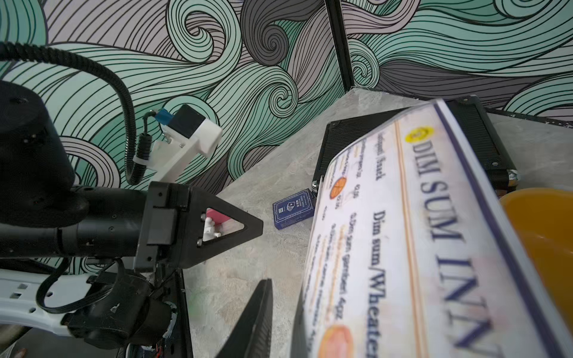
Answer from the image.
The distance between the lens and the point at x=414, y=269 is 2.7 in.
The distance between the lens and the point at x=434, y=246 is 2.6 in.
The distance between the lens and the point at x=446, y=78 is 19.3 in.
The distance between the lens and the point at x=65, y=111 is 15.8 in.
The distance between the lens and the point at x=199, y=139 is 8.0 in.
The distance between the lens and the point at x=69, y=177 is 5.8 in.
